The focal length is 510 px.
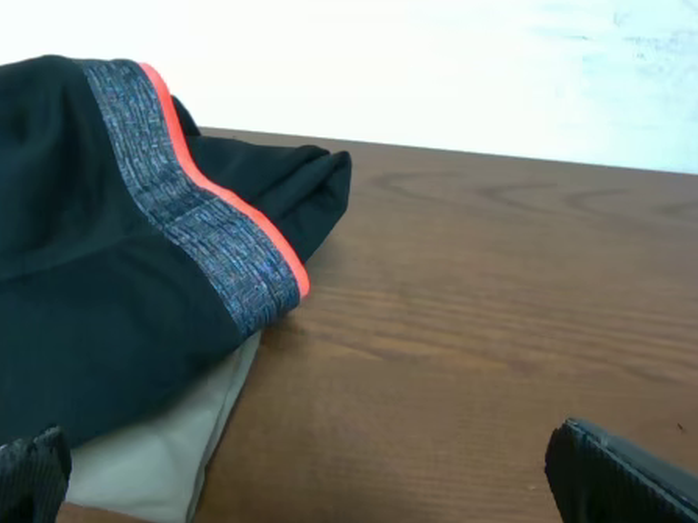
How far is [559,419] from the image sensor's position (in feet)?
1.021

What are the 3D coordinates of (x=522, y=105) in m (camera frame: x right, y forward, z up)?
(0.195, 0.592, 0.177)

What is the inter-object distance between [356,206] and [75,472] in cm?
33.4

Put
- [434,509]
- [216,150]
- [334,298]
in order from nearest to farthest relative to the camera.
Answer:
[434,509], [216,150], [334,298]

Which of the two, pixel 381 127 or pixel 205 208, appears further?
pixel 381 127

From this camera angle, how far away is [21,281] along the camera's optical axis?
0.600 ft

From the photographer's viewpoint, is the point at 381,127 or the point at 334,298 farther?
the point at 381,127

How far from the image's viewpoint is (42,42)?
0.537 m

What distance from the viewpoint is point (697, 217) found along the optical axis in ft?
1.814

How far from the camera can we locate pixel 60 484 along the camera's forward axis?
8.8 centimetres

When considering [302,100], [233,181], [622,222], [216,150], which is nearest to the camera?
[233,181]

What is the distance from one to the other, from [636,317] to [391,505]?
10.22 inches

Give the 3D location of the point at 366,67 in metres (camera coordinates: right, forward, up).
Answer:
(0.018, 0.565, 0.214)

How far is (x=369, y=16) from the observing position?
0.535 meters

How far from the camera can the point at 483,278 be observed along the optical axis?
1.367 ft

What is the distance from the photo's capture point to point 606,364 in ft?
1.164

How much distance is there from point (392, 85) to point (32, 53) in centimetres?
40.7

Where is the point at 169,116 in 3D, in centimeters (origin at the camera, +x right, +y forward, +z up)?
(-9.6, 26.5, 7.8)

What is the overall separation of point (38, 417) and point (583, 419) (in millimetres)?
291

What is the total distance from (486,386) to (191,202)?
8.34 inches

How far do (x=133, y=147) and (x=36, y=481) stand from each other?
7.75 inches

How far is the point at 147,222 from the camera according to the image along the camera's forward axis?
0.224 m

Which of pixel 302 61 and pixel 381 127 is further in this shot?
pixel 381 127
